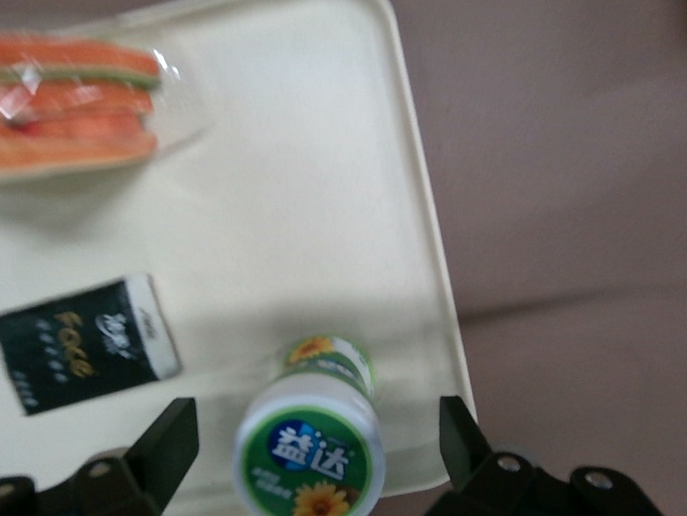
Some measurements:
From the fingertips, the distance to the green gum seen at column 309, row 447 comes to 1.9 cm.
